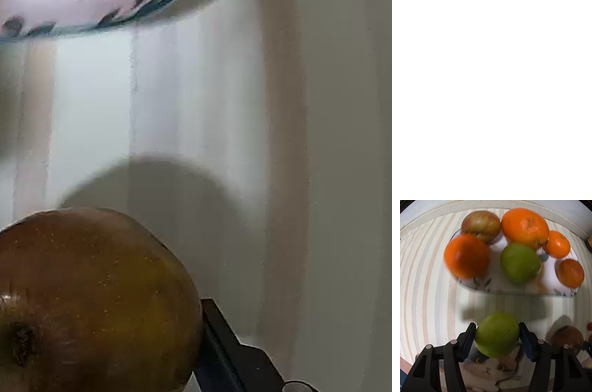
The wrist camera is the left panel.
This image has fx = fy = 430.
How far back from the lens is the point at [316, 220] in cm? 13.2 centimetres
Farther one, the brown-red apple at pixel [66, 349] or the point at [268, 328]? The point at [268, 328]
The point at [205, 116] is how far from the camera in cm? 13.5 centimetres
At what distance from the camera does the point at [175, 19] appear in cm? 13.8 centimetres
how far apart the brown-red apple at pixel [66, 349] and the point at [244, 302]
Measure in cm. 7.2 centimetres
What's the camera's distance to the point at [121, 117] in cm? 13.6 centimetres
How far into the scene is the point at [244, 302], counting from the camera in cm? 13.1 centimetres
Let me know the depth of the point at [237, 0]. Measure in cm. 13.8 centimetres
